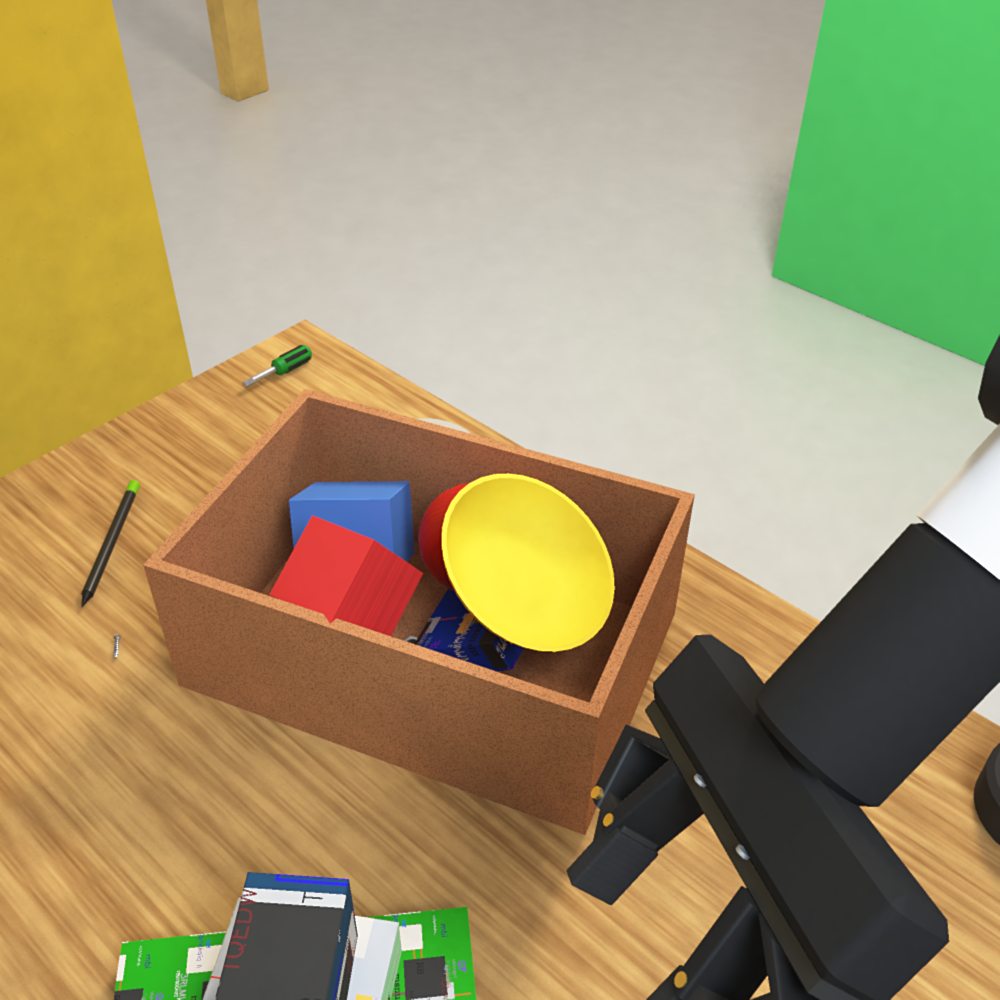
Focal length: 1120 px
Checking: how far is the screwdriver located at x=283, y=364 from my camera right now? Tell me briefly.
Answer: Maybe 1040 mm.
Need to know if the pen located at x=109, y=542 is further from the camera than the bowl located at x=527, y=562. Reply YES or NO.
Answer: YES.
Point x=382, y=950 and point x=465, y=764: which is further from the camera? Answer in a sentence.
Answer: I'd go with point x=465, y=764.
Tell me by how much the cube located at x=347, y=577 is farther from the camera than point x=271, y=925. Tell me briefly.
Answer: By about 142 mm.
